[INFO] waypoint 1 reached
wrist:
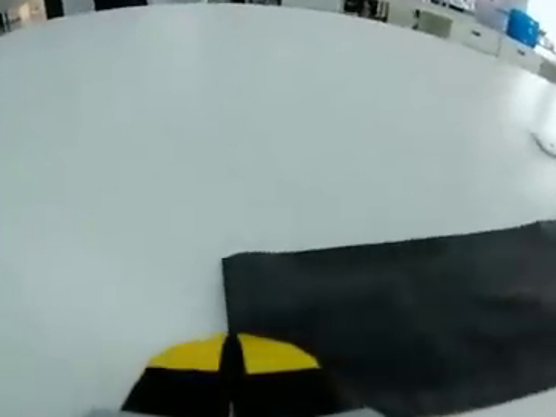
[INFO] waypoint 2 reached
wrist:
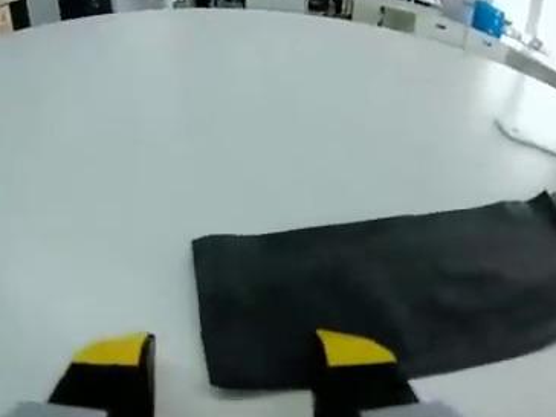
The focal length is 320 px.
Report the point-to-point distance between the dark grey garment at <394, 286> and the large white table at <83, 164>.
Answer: Taking depth into account, the dark grey garment at <394, 286> and the large white table at <83, 164> are 23.6 centimeters apart.
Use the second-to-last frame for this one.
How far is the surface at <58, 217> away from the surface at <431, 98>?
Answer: The distance from the surface at <58, 217> to the surface at <431, 98> is 42.2 centimeters.
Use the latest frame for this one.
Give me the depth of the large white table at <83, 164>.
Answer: The depth of the large white table at <83, 164> is 22.1 centimeters.
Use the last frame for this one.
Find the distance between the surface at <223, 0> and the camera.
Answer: Along the camera's viewing axis, the surface at <223, 0> is 213.8 centimeters out.
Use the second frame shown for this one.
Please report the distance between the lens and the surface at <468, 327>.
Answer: The estimated depth of the surface at <468, 327> from the camera is 14.6 centimeters.
